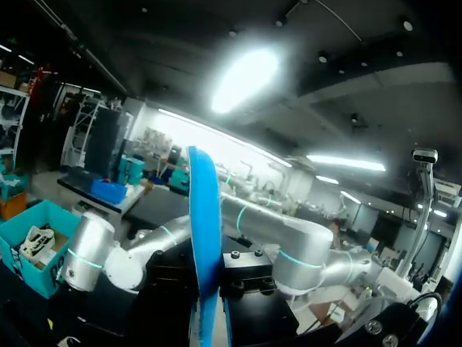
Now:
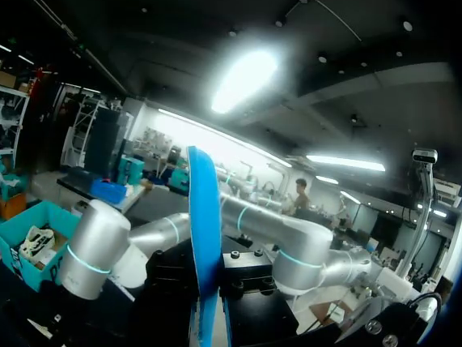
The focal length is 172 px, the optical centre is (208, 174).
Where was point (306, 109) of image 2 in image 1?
[306, 109]
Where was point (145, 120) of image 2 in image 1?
[145, 120]
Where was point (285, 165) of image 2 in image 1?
[285, 165]
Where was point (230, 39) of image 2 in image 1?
[230, 39]
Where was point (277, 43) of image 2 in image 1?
[278, 43]
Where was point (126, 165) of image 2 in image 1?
[126, 165]
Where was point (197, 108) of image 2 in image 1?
[197, 108]
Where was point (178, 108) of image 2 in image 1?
[178, 108]
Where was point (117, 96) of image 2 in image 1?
[118, 95]
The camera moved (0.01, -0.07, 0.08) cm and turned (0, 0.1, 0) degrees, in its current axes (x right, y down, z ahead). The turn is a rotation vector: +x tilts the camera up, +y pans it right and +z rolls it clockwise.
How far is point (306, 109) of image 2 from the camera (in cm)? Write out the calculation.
Match in image 1: (306, 109)
Lens distortion: too large to triangulate
Depth ≈ 288.7 cm
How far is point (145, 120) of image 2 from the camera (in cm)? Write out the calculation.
Match in image 1: (145, 120)
Lens distortion: too large to triangulate
Depth ≈ 573.8 cm
